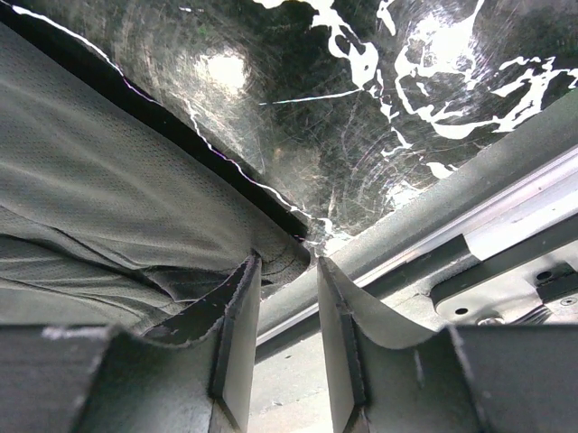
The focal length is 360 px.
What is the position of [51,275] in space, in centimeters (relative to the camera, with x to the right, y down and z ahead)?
(-12.1, 2.8, 17.5)

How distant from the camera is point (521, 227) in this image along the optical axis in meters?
0.151

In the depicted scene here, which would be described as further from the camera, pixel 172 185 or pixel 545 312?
pixel 545 312

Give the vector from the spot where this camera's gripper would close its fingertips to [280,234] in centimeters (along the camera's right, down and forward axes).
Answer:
(-0.3, -1.3, 0.2)

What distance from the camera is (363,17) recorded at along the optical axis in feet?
0.314

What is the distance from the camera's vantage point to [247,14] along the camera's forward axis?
0.317 feet

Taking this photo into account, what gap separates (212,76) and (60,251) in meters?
0.125

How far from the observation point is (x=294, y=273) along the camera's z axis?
167 millimetres

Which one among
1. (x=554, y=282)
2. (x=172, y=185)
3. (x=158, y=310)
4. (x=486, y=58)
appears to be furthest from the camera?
(x=158, y=310)

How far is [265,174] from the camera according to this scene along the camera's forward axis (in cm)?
13.5

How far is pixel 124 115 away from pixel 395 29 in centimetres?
8.9

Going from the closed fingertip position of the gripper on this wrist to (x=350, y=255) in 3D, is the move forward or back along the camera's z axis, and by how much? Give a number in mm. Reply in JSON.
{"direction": "forward", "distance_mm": 25}

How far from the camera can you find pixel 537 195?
142 millimetres

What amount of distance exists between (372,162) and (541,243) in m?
0.084

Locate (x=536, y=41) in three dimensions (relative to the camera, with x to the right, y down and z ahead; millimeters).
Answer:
(68, -50, 98)

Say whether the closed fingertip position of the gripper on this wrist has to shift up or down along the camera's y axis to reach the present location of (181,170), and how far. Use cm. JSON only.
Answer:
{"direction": "up", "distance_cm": 3.8}

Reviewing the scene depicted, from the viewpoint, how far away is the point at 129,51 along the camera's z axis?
0.344 ft

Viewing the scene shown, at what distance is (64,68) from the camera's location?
10.9cm

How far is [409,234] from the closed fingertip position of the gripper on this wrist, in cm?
6.0

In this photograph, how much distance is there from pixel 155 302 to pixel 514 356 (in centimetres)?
18.8

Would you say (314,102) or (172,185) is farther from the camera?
(172,185)

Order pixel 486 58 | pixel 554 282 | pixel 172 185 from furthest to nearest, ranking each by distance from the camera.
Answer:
pixel 554 282 → pixel 172 185 → pixel 486 58

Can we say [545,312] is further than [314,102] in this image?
Yes

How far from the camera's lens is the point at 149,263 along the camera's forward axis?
0.170 m

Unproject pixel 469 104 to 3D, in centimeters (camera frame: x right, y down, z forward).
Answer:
(5.6, -3.7, 11.1)

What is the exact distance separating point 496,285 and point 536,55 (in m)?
0.101
